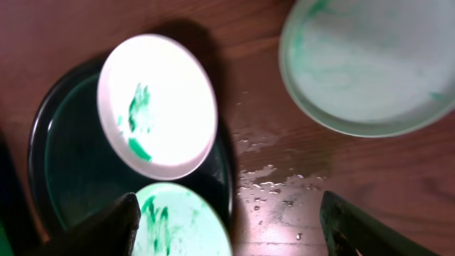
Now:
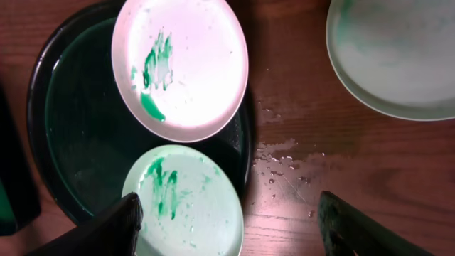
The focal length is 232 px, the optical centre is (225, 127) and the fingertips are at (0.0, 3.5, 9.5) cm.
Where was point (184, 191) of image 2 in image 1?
[175, 226]
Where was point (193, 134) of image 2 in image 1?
[178, 170]
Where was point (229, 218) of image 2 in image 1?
[219, 249]
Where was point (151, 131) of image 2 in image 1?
[140, 172]
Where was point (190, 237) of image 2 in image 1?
out of view
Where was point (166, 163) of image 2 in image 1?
[156, 200]
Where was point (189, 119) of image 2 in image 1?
[173, 157]
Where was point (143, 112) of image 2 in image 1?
[132, 154]
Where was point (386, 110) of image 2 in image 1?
[348, 130]
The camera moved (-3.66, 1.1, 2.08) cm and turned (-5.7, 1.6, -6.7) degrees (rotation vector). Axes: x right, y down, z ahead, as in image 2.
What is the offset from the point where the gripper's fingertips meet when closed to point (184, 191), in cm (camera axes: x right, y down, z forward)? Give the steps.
Same point in image 1: (175, 226)
Lens distortion: small
With the camera's turn undone = (175, 226) rotated by (5.7, -1.6, 6.7) degrees = (160, 194)
Shift in x = 160 − 184 = -24 px
Pixels from centre = 160 − 225 = -65 px
Depth = (focal length × move right − pixels from centre × move ahead) ÷ shift = (232 × (-3.66) − (-65) × 2.08) ÷ (-24) = (-849.12 − (-135.2)) ÷ (-24) = -713.92 ÷ (-24) = 29.7 cm
Right of the camera = (x − centre x) × depth ÷ focal length = (184 − 225) × 29.7 ÷ 232 = -5.2 cm
Down from the camera = (y − centre y) × depth ÷ focal length = (191 − 127) × 29.7 ÷ 232 = 8.2 cm
Offset = (right, down, depth) − fingertips = (-5.2, 8.2, 29.7) − (0.0, 3.5, 9.5) = (-5.2, 4.7, 20.2) cm
Is that point where the fingertips would close? no
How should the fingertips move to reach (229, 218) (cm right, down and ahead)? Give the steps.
Same point in image 1: (219, 249)
Lens distortion: small
With the camera's turn undone = (219, 249) rotated by (5.7, -1.6, 6.7) degrees = (201, 219)
Shift in x = 201 − 229 = -28 px
Pixels from centre = 201 − 225 = -24 px
Depth = (focal length × move right − pixels from centre × move ahead) ÷ shift = (232 × (-3.66) − (-24) × 2.08) ÷ (-28) = (-849.12 − (-49.92)) ÷ (-28) = -799.2 ÷ (-28) = 28.5 cm
Right of the camera = (x − centre x) × depth ÷ focal length = (229 − 225) × 28.5 ÷ 232 = 0.5 cm
Down from the camera = (y − centre y) × depth ÷ focal length = (218 − 127) × 28.5 ÷ 232 = 11.2 cm
Offset = (right, down, depth) − fingertips = (0.5, 11.2, 28.5) − (0.0, 3.5, 9.5) = (0.5, 7.7, 19.0) cm
Is that point where the fingertips would close? no
